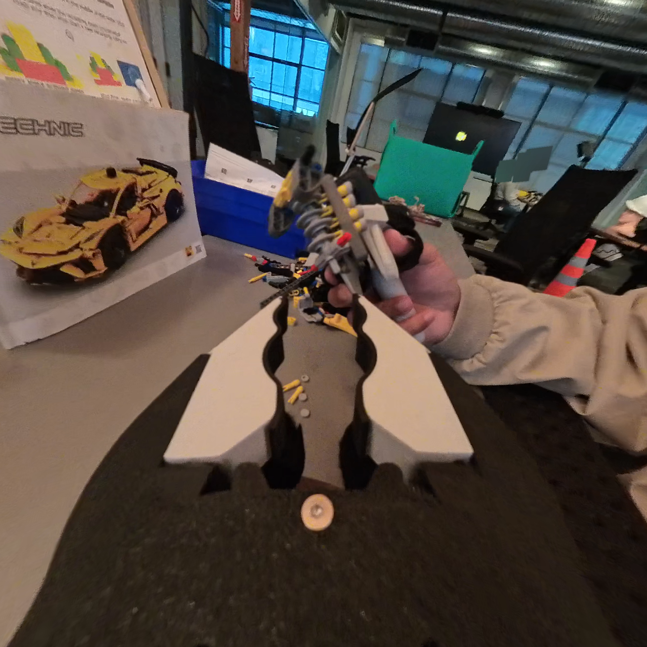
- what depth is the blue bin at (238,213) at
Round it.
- Around 0.49 metres
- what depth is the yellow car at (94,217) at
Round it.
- Around 0.27 metres
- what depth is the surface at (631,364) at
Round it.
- Around 0.30 metres
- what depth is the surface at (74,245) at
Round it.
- Around 0.26 metres
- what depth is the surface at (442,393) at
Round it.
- Around 0.08 metres
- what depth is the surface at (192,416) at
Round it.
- Around 0.07 metres
